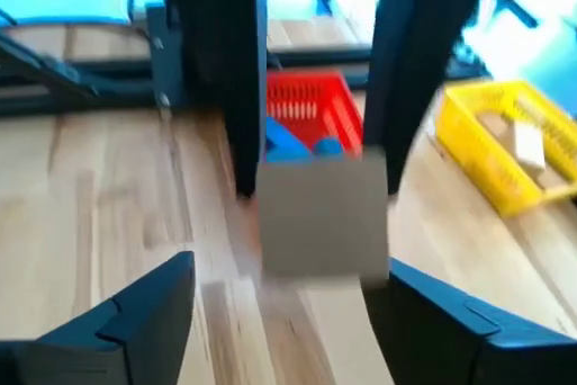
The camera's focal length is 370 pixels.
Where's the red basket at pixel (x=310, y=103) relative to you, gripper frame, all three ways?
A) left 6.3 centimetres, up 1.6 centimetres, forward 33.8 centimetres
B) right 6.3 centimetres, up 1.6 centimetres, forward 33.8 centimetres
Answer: B
